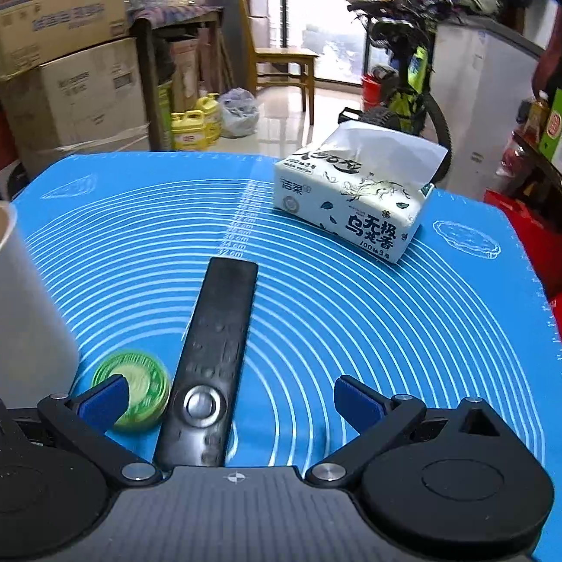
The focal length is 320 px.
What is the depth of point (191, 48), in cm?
111.4
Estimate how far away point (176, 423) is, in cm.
16.7
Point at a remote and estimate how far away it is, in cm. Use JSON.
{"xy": [194, 430], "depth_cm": 16.5}
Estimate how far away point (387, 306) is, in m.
0.23
